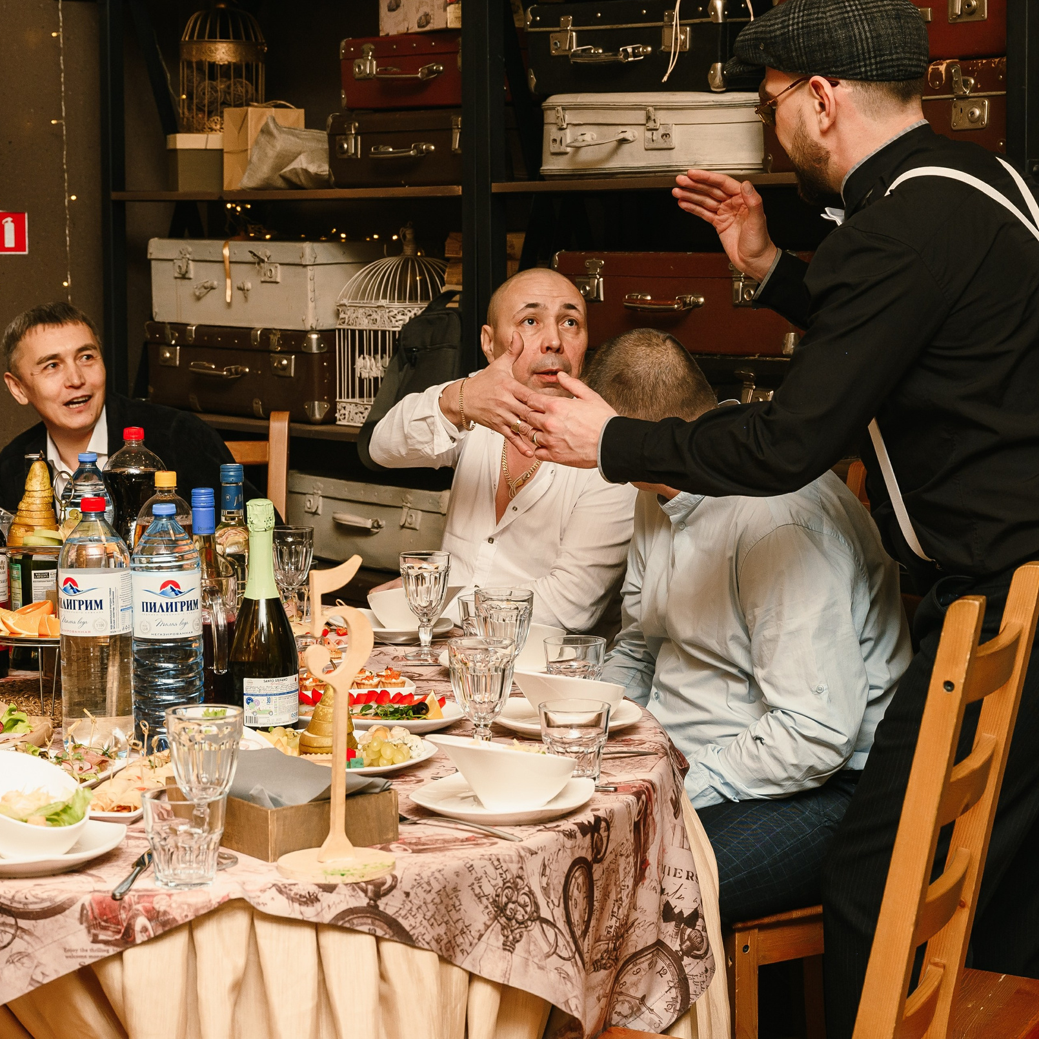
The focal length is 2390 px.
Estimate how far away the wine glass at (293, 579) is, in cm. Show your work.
Edges: (297, 527), (291, 622)
True span ~ 16.3 cm
Apparent span = sqrt((297 - 291)**2 + (622 - 527)**2) = 95 px
Depth = focal length * true span / apparent span = 2390 * 16.3 / 95 = 410.1 cm
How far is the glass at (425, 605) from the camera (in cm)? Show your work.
Edges: (425, 550), (425, 660)
True span ~ 16.6 cm
Apparent span = 660 - 550 = 110 px
Depth = focal length * true span / apparent span = 2390 * 16.6 / 110 = 360.7 cm
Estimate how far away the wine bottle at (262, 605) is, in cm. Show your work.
Edges: (263, 498), (263, 727)
True span ~ 30.4 cm
Apparent span = 727 - 498 = 229 px
Depth = focal length * true span / apparent span = 2390 * 30.4 / 229 = 317.3 cm
